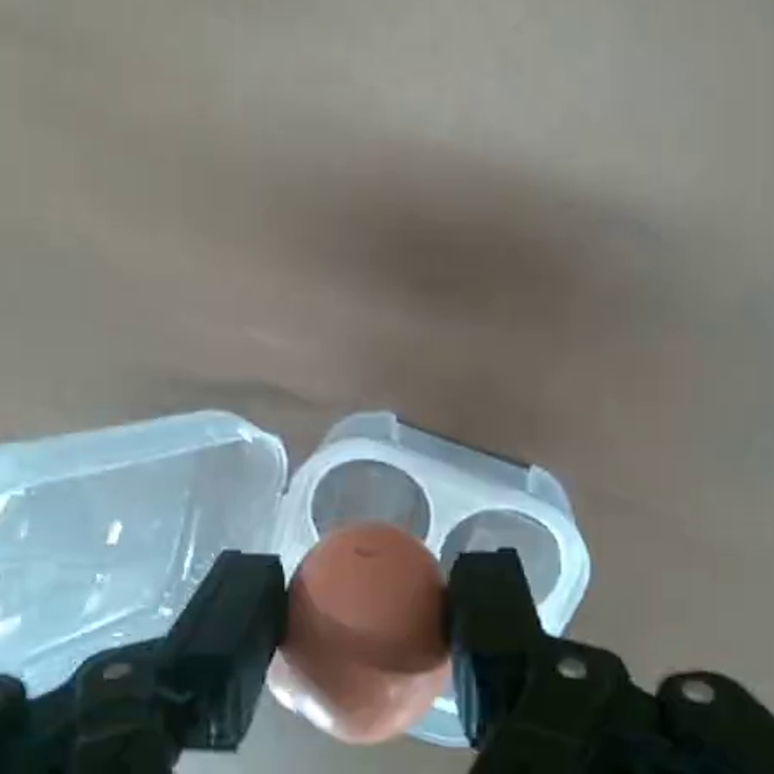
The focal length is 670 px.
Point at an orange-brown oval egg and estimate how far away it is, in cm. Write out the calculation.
Position in the image: (366, 621)
Opposite edges: (344, 740), (393, 528)
Size in pixels = √((393 - 344)² + (740 - 528)²) = 218 px
Physical size ≈ 4.2 cm
Depth = focal length × physical size / size in pixels = 670 × 4.2 / 218 = 12.9 cm
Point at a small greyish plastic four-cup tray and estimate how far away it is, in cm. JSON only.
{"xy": [440, 495], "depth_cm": 21.5}
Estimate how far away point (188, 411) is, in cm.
25.0
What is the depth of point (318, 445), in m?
0.25
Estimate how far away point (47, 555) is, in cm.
18.1
